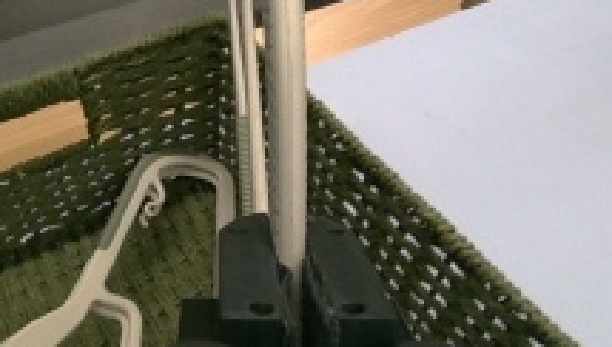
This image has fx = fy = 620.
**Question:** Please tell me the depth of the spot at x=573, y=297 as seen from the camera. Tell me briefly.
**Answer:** The z-distance from the camera to the spot at x=573, y=297 is 38.7 cm.

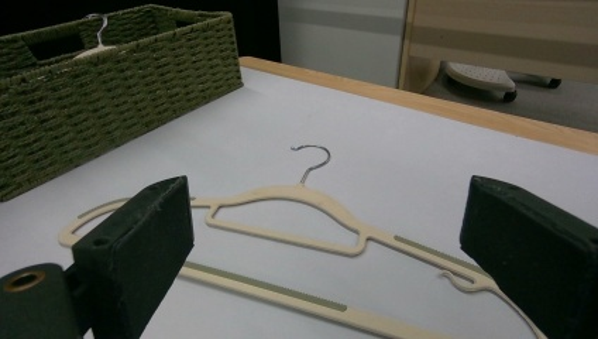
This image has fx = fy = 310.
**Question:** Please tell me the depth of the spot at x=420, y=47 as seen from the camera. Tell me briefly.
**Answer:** The z-distance from the camera to the spot at x=420, y=47 is 138.5 cm.

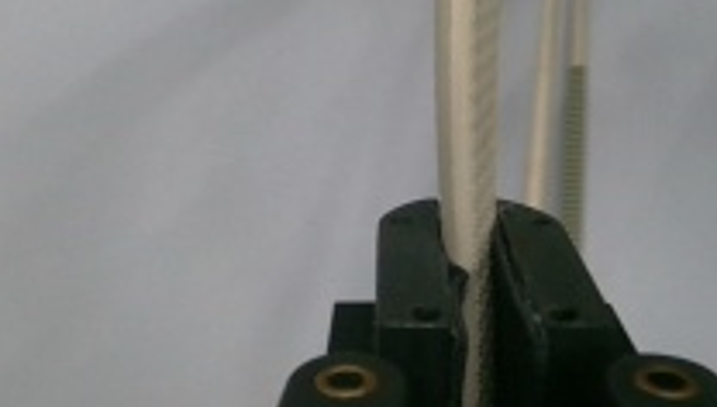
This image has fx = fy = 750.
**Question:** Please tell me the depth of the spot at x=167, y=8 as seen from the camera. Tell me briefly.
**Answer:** The z-distance from the camera to the spot at x=167, y=8 is 22.9 cm.

